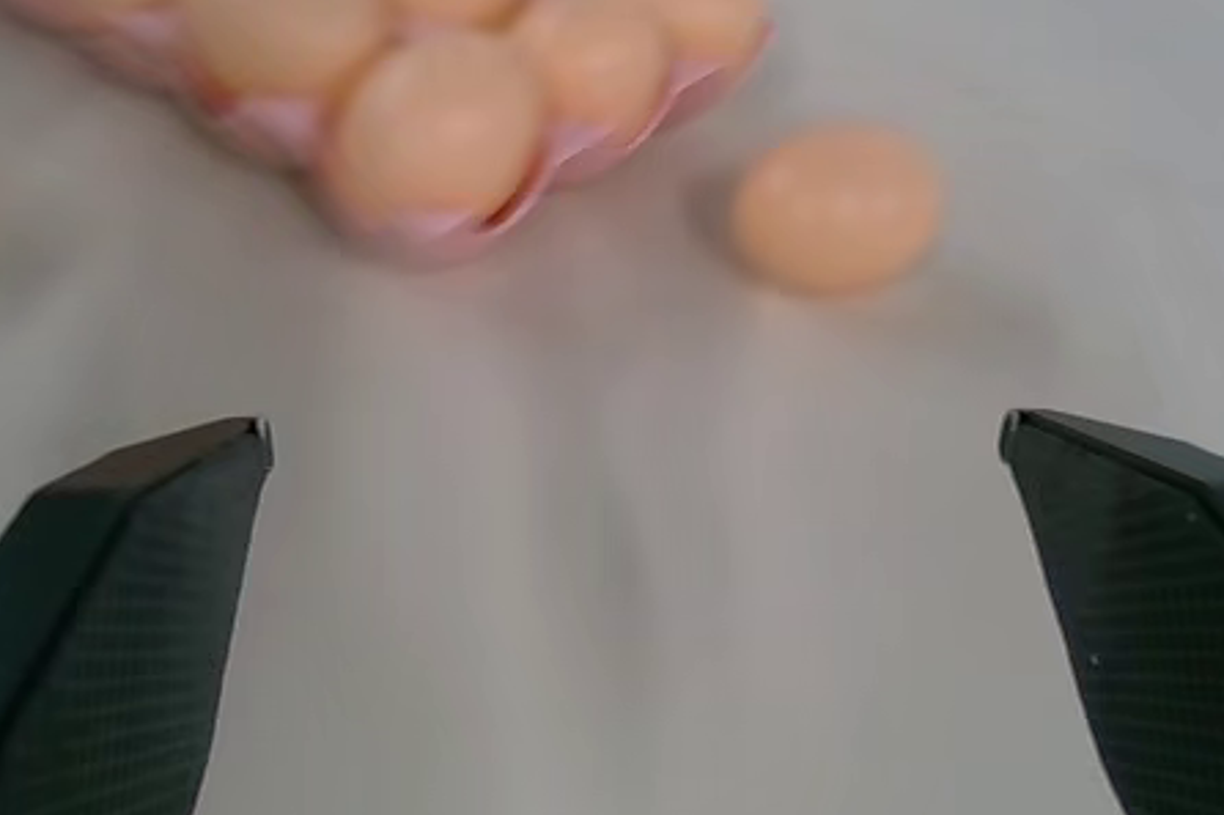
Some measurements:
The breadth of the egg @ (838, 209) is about 1.7 inches.
